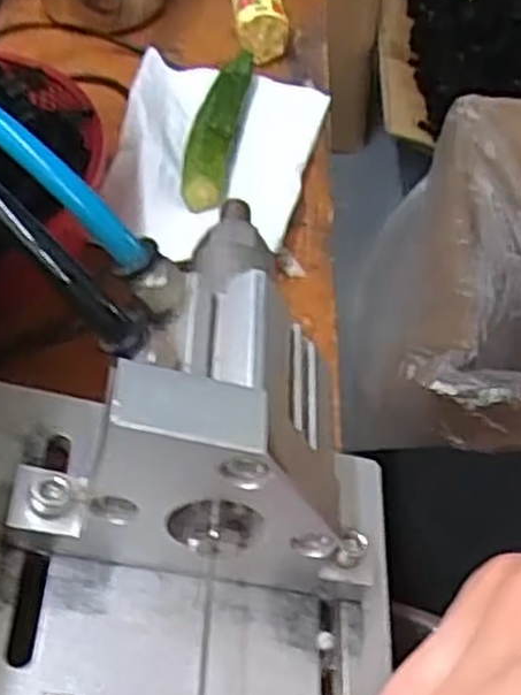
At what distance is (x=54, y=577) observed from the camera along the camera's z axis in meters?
0.242

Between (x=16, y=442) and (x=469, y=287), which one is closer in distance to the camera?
(x=16, y=442)

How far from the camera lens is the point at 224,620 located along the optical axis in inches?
9.79

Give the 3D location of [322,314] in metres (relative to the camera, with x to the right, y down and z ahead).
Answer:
(0.026, -0.013, 0.370)

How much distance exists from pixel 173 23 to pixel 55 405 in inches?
11.62

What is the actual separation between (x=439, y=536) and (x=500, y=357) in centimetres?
41.4

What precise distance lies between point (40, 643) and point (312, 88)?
0.325 metres

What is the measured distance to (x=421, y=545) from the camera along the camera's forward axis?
477 millimetres

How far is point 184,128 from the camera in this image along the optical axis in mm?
440

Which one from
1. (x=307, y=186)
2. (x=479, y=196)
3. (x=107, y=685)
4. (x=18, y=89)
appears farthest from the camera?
(x=479, y=196)

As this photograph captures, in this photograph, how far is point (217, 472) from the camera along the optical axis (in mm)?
214

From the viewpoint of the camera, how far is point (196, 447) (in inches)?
8.13

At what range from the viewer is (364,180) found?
148.3 centimetres

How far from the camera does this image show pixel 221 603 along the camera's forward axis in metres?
0.252

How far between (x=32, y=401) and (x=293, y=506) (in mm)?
100

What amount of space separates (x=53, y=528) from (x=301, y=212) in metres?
0.214

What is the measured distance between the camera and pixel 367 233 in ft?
4.822

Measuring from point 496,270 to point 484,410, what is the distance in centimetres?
19.3

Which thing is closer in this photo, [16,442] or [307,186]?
[16,442]

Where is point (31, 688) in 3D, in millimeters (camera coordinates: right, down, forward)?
(-60, 89, 219)

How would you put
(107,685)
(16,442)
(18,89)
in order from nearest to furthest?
(107,685) < (16,442) < (18,89)

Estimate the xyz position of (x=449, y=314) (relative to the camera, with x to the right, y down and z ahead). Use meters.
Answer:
(0.159, -0.026, 0.743)
